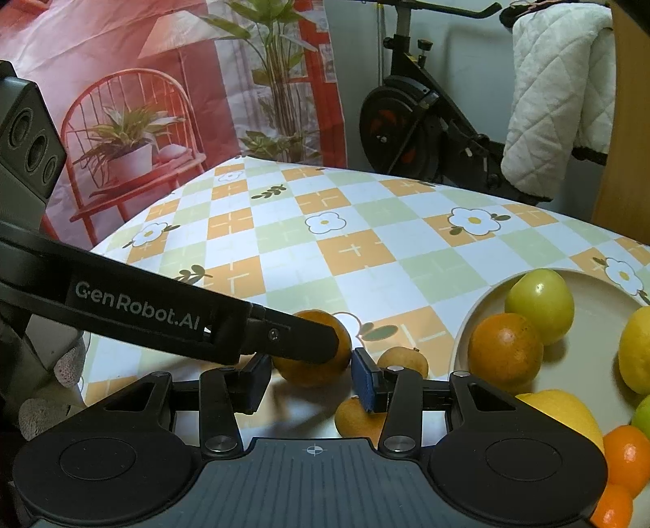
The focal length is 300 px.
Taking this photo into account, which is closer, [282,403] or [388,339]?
[282,403]

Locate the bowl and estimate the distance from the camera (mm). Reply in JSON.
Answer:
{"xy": [461, 345], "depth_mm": 148}

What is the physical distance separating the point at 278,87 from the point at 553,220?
0.860 metres

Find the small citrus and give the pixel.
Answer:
(402,360)

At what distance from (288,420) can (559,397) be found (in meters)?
0.139

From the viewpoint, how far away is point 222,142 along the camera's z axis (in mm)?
829

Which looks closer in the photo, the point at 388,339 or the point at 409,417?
the point at 409,417

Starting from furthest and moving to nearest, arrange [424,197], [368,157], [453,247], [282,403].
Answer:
1. [368,157]
2. [424,197]
3. [453,247]
4. [282,403]

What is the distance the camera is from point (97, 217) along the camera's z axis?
73.4cm

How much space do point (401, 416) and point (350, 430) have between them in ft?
0.187

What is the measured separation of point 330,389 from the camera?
0.549 feet

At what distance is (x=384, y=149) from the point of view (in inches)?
46.23

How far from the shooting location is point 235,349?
86 mm

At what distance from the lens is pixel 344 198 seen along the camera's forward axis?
34.3cm

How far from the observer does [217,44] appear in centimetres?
63.1

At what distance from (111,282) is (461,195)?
0.357 m

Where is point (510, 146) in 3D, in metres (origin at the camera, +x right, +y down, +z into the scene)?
(0.454, -0.320, 0.534)

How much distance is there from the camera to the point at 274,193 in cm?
38.1

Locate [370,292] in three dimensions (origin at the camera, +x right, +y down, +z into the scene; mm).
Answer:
(42, 6, 224)
